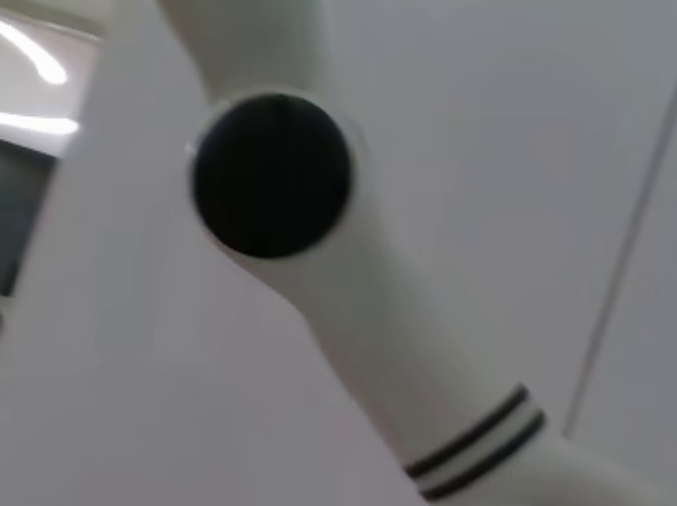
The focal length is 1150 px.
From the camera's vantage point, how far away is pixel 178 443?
694 mm

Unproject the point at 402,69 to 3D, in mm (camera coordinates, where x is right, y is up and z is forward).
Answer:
(39, 111, 713)

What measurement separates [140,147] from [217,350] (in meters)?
0.131

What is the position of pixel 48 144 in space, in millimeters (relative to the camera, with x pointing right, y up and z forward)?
(-825, 308, 3365)

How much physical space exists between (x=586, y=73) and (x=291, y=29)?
339 mm

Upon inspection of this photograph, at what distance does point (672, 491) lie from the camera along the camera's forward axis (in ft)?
2.255

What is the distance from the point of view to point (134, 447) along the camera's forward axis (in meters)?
0.695

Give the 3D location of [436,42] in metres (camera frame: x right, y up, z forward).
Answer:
(0.060, 0.127, 0.714)

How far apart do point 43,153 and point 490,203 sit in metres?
2.900

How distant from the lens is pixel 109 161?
0.712 m

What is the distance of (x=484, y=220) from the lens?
70.1 centimetres

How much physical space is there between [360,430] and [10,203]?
9.487 ft

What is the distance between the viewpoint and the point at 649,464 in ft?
2.257

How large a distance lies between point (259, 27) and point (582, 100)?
0.345 meters

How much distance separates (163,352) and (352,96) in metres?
0.194

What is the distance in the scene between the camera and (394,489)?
68.8 centimetres

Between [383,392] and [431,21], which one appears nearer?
[383,392]

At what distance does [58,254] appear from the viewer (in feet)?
2.321

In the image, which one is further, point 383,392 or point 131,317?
point 131,317

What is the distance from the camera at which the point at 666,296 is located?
695 millimetres
